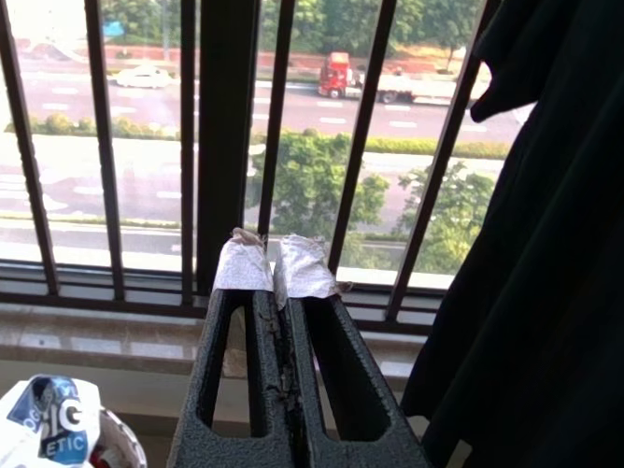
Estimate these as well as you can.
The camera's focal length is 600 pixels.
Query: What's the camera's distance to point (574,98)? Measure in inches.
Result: 18.4in.
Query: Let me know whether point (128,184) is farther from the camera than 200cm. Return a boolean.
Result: False
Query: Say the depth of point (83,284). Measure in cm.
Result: 108.0cm.
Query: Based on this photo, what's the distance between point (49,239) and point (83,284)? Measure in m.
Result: 0.124m.
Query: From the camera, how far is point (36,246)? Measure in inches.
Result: 42.2in.
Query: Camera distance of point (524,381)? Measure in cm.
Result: 52.9cm.
